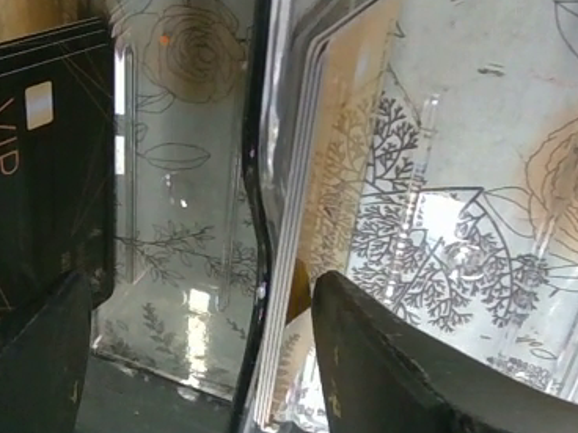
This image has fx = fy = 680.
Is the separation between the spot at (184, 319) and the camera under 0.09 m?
nope

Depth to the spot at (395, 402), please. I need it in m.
0.090 m

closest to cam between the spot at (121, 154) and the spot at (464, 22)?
the spot at (464, 22)

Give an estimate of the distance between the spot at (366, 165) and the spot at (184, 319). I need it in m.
0.082 m

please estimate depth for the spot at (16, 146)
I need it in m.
0.159 m

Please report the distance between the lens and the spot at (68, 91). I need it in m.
0.170 m

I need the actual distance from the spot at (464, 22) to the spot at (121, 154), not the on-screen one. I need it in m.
0.101 m

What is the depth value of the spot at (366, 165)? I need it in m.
0.178 m

